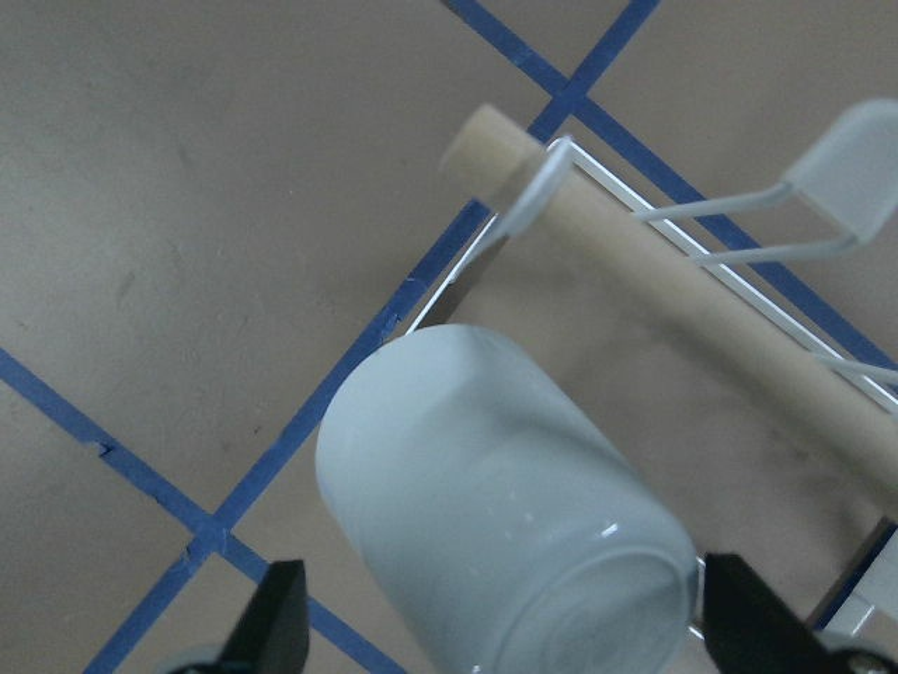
Operator: What translation of the gripper, in its own frame, lands the fingertips on the IKEA cup at [493, 520] in cm? Roughly is fine. Return JSON. Positive means right and down and forward.
Robot: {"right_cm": 0, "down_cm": -3, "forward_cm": -3}
